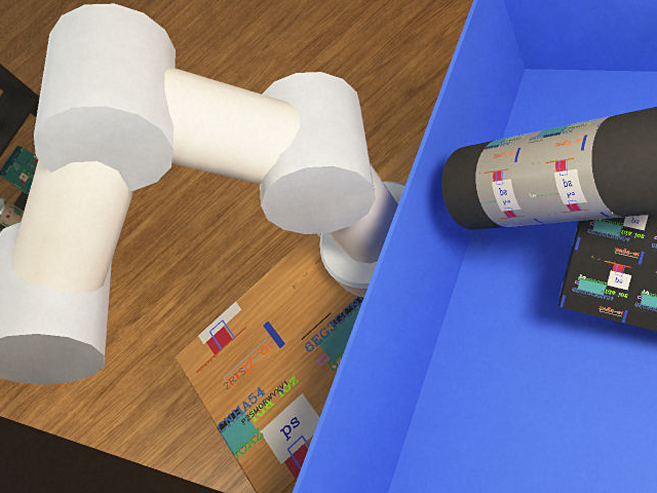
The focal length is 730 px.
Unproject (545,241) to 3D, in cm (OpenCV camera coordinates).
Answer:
(22.5, -0.5, 74.4)

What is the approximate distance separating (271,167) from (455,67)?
0.206 m

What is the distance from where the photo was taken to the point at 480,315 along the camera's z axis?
737mm

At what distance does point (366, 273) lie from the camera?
781mm

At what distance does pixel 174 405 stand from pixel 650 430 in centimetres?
127.6

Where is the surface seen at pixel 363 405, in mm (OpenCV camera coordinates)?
(31, 137, 625)

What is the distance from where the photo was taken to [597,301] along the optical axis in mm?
606

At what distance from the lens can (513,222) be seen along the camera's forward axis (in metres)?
0.598

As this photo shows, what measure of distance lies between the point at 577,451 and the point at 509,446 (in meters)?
0.061

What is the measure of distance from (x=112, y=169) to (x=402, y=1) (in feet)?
5.242

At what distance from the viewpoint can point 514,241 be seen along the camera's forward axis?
29.87 inches

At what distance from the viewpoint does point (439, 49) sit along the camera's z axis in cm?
186.8

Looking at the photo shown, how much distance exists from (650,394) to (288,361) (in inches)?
14.81

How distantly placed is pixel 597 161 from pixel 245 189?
148.4 centimetres

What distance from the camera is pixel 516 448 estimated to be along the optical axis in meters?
0.661

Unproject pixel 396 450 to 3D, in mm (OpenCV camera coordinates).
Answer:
(66, 196, 697)

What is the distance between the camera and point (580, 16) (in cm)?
75.0

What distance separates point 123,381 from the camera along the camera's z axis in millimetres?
1802
